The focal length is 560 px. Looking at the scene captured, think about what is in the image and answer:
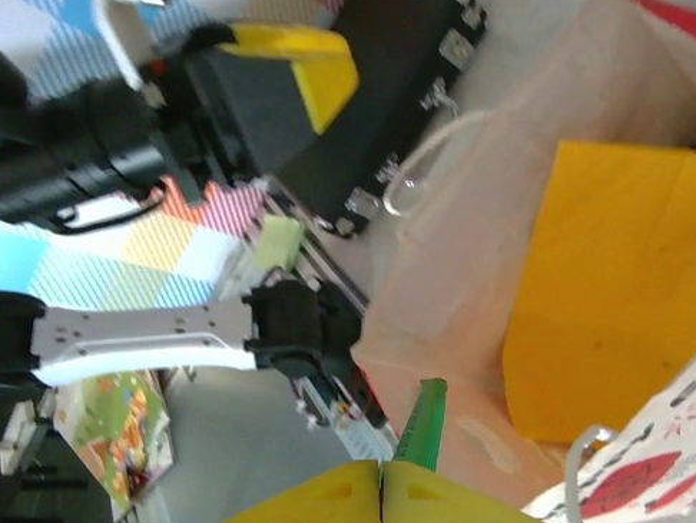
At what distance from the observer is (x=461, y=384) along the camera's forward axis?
32.6 cm

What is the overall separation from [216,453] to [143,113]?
637 millimetres

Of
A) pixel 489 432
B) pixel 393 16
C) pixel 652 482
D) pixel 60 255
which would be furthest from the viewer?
pixel 60 255

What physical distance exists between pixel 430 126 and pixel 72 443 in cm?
84.4

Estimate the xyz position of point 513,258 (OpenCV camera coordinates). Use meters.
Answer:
(0.090, -0.001, 0.303)

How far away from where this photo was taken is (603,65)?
25.9 centimetres

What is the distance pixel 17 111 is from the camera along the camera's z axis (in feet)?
0.880

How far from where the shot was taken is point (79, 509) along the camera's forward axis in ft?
9.219

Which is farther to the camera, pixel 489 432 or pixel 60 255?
pixel 60 255

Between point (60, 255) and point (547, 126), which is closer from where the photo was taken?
point (547, 126)

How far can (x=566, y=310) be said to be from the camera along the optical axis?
317mm

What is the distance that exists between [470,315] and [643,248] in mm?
96

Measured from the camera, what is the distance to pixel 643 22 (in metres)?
0.240

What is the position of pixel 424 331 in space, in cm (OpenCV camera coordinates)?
(4.1, 3.8, 29.8)

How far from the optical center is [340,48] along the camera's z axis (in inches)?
12.42

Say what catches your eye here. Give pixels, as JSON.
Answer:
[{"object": "thin green straw", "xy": [421, 419]}]

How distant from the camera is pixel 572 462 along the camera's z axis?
170mm

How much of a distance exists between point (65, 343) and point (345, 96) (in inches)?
14.60
